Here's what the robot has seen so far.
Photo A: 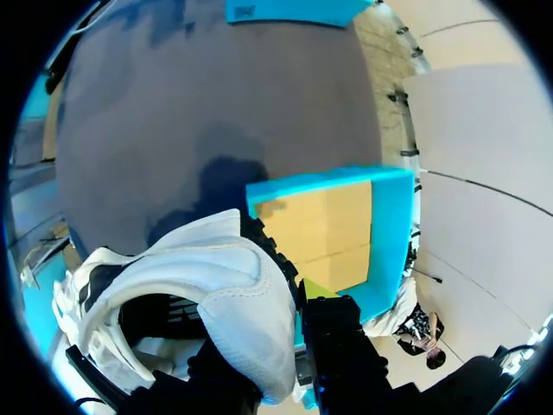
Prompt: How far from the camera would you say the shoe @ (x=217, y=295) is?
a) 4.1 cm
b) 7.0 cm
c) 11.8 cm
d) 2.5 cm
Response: b

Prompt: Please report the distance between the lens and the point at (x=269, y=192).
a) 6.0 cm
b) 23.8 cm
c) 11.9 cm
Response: b

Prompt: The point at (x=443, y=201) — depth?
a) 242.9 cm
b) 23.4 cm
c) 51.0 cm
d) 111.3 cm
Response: d

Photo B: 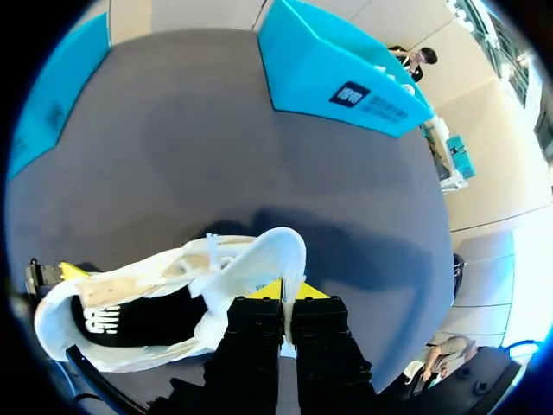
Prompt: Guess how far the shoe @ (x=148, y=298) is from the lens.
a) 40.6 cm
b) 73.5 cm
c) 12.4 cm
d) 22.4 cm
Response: c

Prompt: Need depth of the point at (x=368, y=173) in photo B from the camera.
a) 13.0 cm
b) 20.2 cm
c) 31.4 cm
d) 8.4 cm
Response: c

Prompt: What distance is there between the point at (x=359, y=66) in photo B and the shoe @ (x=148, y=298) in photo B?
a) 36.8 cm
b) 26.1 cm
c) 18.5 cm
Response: a

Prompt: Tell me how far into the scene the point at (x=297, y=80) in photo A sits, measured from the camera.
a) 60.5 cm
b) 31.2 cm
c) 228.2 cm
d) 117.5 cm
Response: b

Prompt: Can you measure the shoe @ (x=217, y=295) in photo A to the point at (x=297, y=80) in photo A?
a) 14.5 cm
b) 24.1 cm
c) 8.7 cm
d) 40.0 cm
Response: d

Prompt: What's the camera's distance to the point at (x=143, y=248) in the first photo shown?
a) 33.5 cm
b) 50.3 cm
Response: a

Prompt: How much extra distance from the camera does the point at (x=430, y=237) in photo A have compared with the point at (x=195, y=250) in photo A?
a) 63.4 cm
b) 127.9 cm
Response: b

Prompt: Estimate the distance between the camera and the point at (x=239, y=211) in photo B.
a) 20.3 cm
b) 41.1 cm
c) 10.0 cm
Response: a

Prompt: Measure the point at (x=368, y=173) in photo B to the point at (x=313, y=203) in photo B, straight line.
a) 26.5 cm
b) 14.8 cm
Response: b

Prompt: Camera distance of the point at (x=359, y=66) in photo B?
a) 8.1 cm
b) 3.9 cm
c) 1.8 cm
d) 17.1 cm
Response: d

